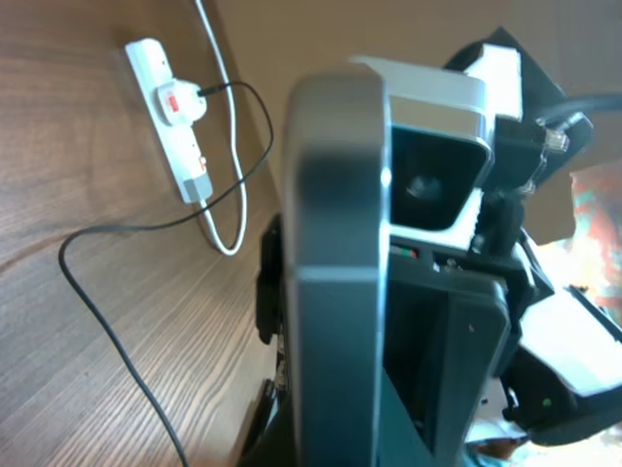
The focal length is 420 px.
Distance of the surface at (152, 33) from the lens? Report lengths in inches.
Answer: 22.7 in.
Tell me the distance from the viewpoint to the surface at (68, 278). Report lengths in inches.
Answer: 14.0 in.
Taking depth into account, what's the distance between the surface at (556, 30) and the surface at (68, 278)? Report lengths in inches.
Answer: 35.9 in.
